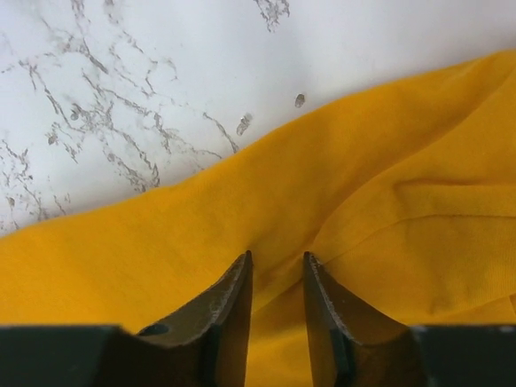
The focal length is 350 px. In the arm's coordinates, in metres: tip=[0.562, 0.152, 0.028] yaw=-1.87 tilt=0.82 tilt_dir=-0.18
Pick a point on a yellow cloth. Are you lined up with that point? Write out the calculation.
Yellow cloth: pixel (422, 184)
Going straight down, the gripper lands at: (278, 260)
Error right in the picture ≈ 0.059 m
Error up in the picture ≈ 0.033 m
Picture right, in the arm's axes = (cos(yaw), sin(yaw)) = (cos(-1.87), sin(-1.87)) = (-0.295, -0.956)
Picture up, in the arm's axes = (-sin(yaw), cos(yaw)) = (0.956, -0.295)
Move = error right * picture right + error up * picture up = 0.059 * (-0.295, -0.956) + 0.033 * (0.956, -0.295) = (0.014, -0.066) m
Goal = tip + move = (0.562, 0.152) + (0.014, -0.066) = (0.576, 0.086) m
Length of the move = sqrt(0.014^2 + (-0.066)^2) = 0.067 m
Lined up (within 0.02 m)? 0.067 >= 0.02, so no
